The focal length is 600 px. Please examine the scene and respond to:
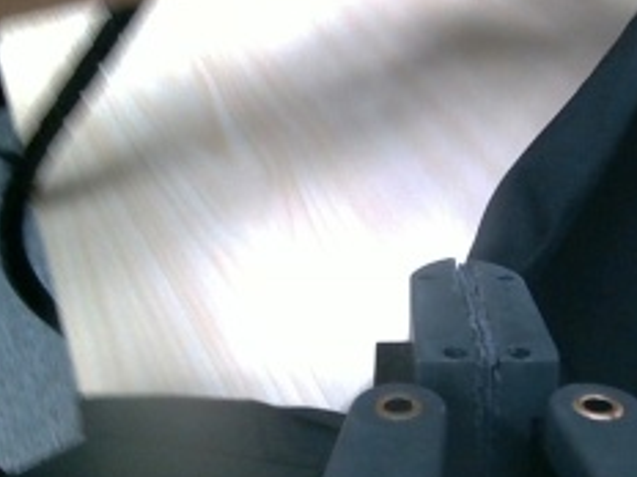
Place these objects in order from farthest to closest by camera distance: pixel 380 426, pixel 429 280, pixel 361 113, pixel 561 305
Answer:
pixel 361 113 > pixel 561 305 > pixel 429 280 > pixel 380 426

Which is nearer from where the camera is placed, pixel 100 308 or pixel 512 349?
pixel 512 349

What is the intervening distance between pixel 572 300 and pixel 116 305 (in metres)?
0.16

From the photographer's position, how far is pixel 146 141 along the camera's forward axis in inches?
11.20

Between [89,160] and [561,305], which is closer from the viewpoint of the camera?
[561,305]

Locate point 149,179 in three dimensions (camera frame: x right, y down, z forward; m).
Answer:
(-0.070, -0.025, 0.268)

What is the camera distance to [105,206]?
0.27m

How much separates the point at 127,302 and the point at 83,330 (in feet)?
0.06

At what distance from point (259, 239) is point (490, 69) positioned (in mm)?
125

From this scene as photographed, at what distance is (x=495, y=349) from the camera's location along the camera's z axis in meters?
0.08

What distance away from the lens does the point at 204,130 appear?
0.28 metres

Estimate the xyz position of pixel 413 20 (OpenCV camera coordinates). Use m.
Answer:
(0.047, -0.106, 0.293)

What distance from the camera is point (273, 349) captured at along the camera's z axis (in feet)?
0.66

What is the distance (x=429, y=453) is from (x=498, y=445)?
2.6 centimetres

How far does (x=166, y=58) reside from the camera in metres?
0.32

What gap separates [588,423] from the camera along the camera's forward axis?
6.4 cm

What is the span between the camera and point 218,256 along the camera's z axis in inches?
9.11

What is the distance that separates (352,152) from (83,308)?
4.65 inches

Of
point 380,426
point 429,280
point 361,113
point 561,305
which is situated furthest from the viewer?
point 361,113

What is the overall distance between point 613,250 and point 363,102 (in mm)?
125

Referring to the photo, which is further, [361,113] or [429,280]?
[361,113]

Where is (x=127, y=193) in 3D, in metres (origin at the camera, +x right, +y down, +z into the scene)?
(-0.078, -0.019, 0.266)

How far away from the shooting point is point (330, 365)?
190 millimetres
